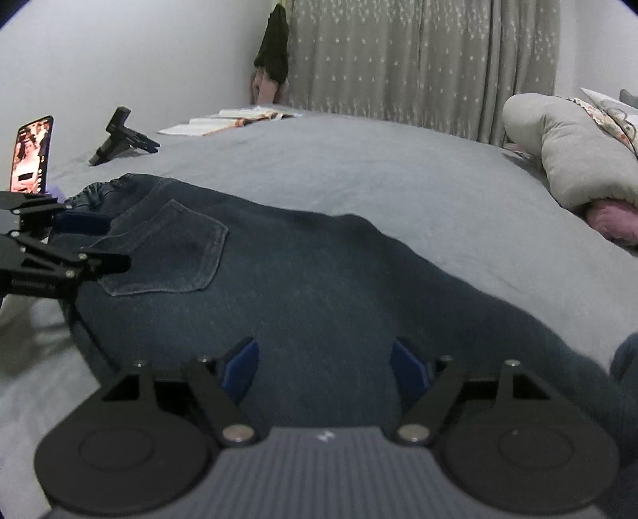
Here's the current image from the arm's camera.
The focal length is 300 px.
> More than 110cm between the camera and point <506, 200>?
No.
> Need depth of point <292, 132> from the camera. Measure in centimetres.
Approximately 83.7cm.
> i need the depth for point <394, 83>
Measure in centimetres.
Approximately 201.7cm.
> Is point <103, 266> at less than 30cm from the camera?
Yes.
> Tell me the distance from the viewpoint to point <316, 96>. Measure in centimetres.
Approximately 229.4cm.
